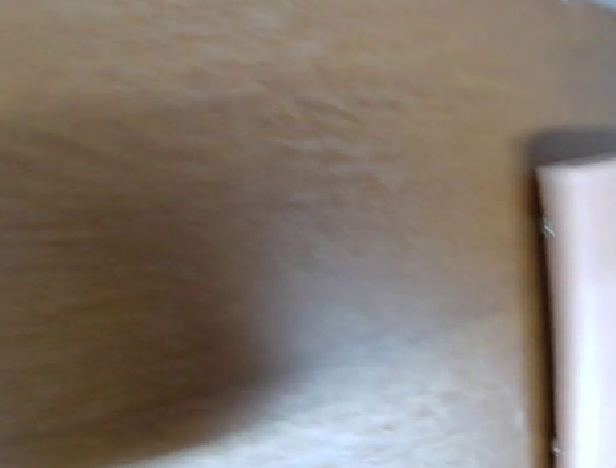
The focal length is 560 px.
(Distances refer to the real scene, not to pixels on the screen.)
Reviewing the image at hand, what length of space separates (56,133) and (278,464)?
9.5cm

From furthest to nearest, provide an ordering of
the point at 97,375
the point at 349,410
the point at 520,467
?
the point at 520,467, the point at 349,410, the point at 97,375

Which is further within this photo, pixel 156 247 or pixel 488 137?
pixel 488 137

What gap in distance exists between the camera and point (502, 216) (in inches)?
6.01

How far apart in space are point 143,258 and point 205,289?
1.6 cm

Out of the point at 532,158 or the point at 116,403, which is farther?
the point at 532,158

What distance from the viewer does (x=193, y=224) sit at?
0.407 ft

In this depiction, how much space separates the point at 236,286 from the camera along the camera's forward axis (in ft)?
0.419

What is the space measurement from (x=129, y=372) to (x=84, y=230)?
0.109ft

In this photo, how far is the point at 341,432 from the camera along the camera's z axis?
13.8 cm

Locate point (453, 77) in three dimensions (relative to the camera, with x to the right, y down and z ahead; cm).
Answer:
(3.9, -4.3, 14.6)

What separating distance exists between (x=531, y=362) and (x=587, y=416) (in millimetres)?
30

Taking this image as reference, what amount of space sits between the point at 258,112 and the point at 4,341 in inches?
3.11

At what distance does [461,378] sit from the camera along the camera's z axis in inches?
5.89

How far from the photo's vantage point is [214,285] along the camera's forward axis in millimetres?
126

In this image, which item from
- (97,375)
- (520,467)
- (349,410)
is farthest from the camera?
(520,467)

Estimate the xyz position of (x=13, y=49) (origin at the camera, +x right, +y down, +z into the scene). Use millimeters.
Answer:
(-67, -41, 109)

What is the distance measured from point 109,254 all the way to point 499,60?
0.119 meters

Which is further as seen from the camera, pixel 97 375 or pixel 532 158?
pixel 532 158

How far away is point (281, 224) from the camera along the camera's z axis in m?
0.131

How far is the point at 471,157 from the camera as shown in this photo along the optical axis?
14.8 cm

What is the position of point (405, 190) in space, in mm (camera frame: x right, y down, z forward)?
(25, -11, 142)

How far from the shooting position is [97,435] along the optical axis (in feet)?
0.384
